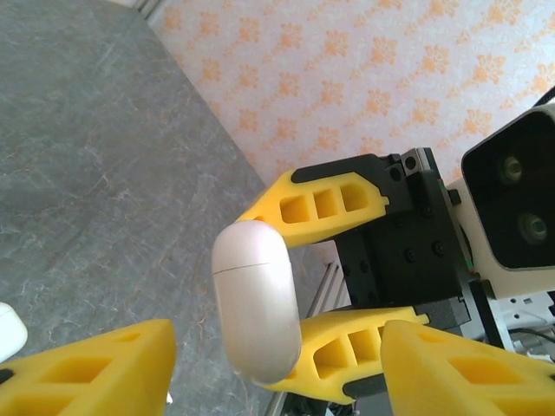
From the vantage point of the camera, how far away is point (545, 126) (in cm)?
9.4

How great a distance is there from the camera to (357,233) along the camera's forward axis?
0.173 meters

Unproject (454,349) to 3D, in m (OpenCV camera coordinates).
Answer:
(0.038, 0.029, 0.071)

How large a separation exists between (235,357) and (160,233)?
39.9 centimetres

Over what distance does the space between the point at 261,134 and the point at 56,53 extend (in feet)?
1.358

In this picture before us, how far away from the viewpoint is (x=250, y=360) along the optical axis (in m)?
0.079

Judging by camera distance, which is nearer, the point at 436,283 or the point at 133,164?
the point at 436,283

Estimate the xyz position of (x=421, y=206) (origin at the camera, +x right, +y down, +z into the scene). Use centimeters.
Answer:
(6.2, -0.1, 14.3)

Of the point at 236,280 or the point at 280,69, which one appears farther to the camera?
the point at 280,69

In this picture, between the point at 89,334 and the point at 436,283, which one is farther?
the point at 89,334

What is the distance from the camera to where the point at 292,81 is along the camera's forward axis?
0.718m

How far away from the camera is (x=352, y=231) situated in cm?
17.6

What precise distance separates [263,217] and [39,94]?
1.427 feet

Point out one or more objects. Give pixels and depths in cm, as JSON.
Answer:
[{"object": "white case", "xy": [256, 299], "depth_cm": 8.1}]

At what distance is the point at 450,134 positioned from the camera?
2.147 feet

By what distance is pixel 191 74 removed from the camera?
79.0 cm

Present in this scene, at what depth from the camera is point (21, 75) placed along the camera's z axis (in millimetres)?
413

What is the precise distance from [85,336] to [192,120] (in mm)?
448
